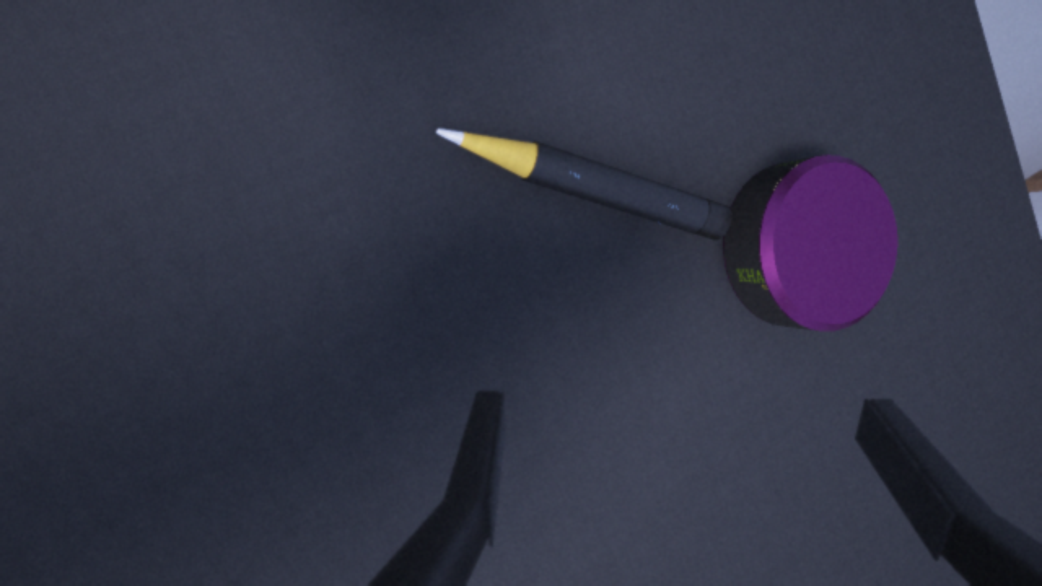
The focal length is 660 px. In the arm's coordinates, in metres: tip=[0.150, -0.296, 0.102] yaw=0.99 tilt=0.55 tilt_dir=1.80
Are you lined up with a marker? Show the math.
Marker: pixel (601, 184)
Spot straight below the gripper: (459, 330)
Gap right in the picture ≈ 0.059 m
Gap up in the picture ≈ 0.064 m
Picture right, in the arm's axes = (cos(yaw), sin(yaw)) = (cos(0.99), sin(0.99)) = (0.549, 0.836)
Picture up, in the arm's axes = (-sin(yaw), cos(yaw)) = (-0.836, 0.549)
Move = gap right × picture right + gap up × picture up = 0.059 × (0.549, 0.836) + 0.064 × (-0.836, 0.549) = (-0.021, 0.084) m
Goal = tip + move = (0.150, -0.296) + (-0.021, 0.084) = (0.129, -0.212) m
Distance to move = √((-0.021)² + 0.084²) = 0.087 m
Lined up (within 0.02 m)? 0.087 ≥ 0.02, so no
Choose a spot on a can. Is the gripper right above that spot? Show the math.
Can: pixel (811, 243)
Spot straight below the gripper: (459, 330)
Gap right in the picture ≈ 0.161 m
Gap up in the picture ≈ 0.040 m
Picture right, in the arm's axes = (cos(yaw), sin(yaw)) = (cos(0.99), sin(0.99)) = (0.549, 0.836)
Picture up, in the arm's axes = (-sin(yaw), cos(yaw)) = (-0.836, 0.549)
Move = gap right × picture right + gap up × picture up = 0.161 × (0.549, 0.836) + 0.040 × (-0.836, 0.549) = (0.055, 0.157) m
Goal = tip + move = (0.150, -0.296) + (0.055, 0.157) = (0.205, -0.139) m
Distance to move = √(0.055² + 0.157²) = 0.166 m
Lined up (within 0.02 m)? 0.166 ≥ 0.02, so no
